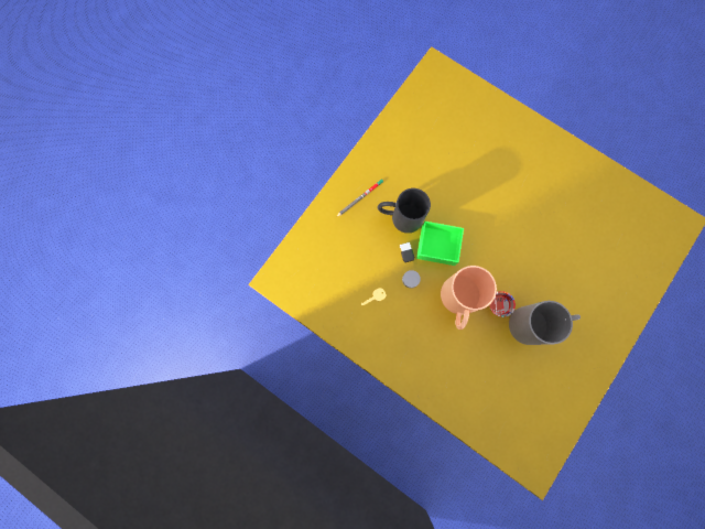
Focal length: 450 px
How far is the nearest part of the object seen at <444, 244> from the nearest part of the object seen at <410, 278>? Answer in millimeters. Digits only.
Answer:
30
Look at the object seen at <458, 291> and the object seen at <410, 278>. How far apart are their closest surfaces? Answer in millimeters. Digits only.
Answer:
50
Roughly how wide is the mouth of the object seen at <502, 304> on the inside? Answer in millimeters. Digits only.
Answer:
48
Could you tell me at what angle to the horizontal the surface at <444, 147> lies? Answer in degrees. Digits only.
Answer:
0
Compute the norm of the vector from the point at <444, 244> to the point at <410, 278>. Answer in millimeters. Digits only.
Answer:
111
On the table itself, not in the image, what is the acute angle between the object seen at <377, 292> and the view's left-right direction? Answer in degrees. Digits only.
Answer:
29
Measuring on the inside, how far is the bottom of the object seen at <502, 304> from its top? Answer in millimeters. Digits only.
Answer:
16
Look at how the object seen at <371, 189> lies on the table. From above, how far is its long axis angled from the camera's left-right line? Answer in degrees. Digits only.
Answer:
39
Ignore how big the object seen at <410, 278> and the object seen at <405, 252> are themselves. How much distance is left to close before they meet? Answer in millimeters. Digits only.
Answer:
20
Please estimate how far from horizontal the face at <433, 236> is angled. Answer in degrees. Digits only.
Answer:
0
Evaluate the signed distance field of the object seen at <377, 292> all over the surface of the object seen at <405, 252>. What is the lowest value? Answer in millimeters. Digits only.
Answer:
75
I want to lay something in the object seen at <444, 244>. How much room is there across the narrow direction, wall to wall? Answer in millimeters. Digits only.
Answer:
70
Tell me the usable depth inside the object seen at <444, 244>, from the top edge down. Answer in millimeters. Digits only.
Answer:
35
